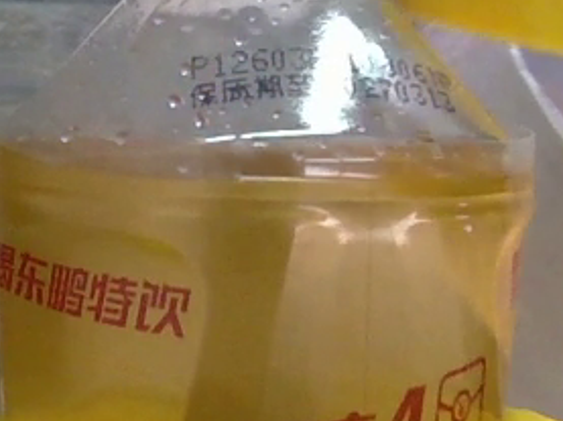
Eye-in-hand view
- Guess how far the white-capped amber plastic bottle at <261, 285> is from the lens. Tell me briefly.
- 2.6 inches or so.
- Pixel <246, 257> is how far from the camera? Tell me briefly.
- About 2.6 inches.
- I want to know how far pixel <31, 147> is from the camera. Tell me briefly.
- 2.8 inches, roughly.
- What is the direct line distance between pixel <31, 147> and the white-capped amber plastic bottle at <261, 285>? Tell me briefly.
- Around 1.0 inches, point to point.
